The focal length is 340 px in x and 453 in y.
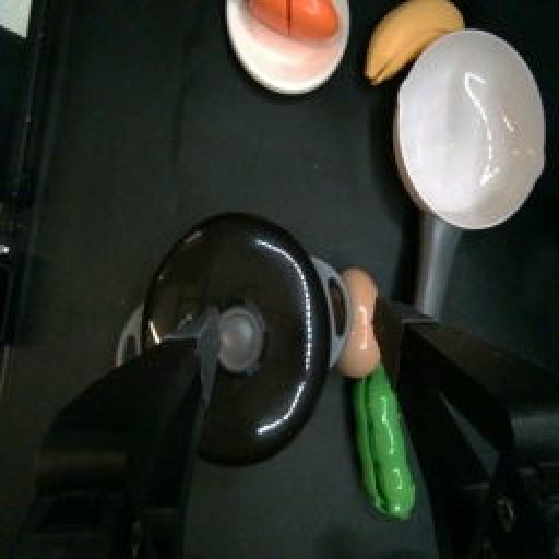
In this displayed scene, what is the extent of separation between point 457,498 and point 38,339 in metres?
0.271

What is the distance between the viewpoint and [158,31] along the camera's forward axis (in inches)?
10.85

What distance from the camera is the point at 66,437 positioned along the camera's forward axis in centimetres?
7.1

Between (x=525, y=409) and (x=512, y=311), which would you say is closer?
(x=525, y=409)

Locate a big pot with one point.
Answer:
[258,341]

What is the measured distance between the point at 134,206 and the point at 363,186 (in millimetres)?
184

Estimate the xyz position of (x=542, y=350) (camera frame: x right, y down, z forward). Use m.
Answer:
(0.225, 0.045, 0.290)

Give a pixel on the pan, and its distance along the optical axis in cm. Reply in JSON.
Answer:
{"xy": [474, 127], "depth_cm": 28.7}

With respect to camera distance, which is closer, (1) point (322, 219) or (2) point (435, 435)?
(2) point (435, 435)

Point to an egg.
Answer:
(361, 317)

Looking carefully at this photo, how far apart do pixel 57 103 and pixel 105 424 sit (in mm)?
261

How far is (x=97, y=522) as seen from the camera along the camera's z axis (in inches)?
2.63

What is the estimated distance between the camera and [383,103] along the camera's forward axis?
11.62 inches

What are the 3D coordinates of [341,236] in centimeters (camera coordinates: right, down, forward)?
(5.1, -2.7, 28.0)

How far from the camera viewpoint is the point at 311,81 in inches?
11.04

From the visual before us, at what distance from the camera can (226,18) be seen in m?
0.281

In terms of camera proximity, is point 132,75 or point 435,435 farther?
point 132,75

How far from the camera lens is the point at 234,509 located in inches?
10.06

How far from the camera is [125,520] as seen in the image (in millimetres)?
69

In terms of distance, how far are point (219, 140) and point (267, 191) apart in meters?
0.049
